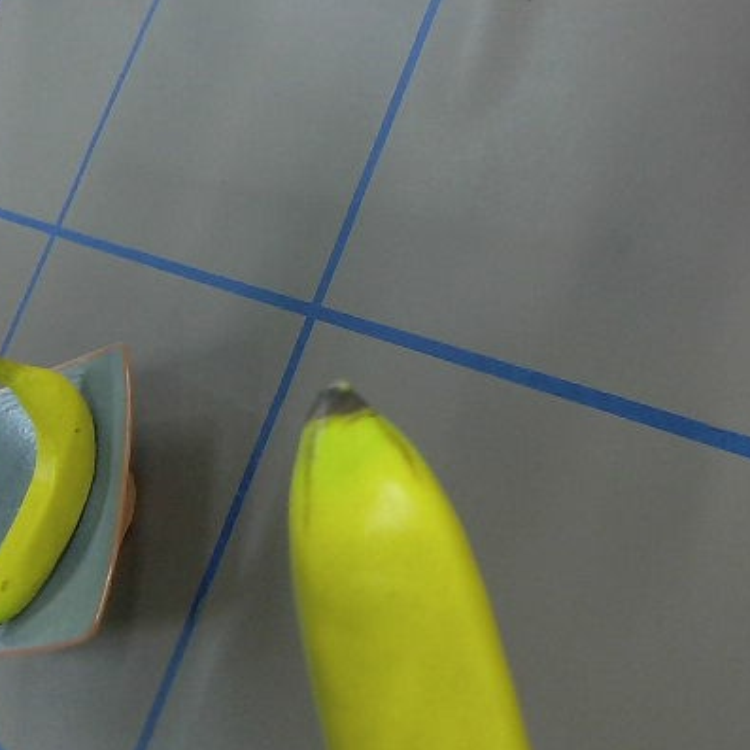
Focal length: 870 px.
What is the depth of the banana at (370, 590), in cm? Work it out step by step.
True size: about 3.3 cm
Endpoints: (296, 610), (474, 563)
Apparent size = sqrt((474 - 296)^2 + (610 - 563)^2) = 184 px
Depth = focal length * true size / apparent size = 870 * 3.3 / 184 = 15.6 cm
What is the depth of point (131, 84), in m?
0.884
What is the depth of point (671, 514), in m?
0.435
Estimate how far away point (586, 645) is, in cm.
43.9
